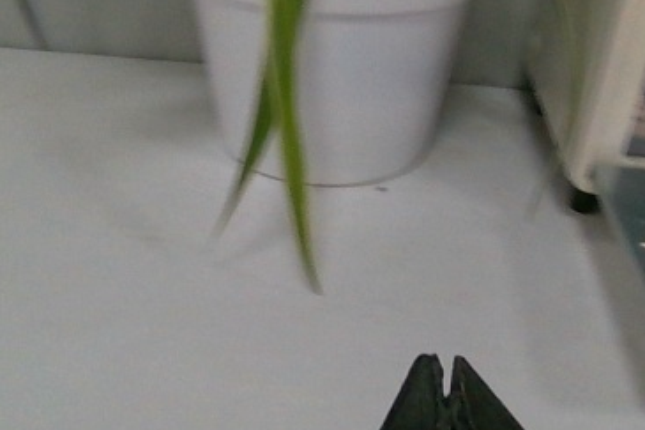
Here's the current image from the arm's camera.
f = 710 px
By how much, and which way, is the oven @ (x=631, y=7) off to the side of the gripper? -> The TCP must translate sideways to align with the oven @ (x=631, y=7), by 11.6 cm to the right.
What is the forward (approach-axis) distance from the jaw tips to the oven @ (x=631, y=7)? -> For the fingertips to be even with the oven @ (x=631, y=7), the arm must advance 26.5 cm.
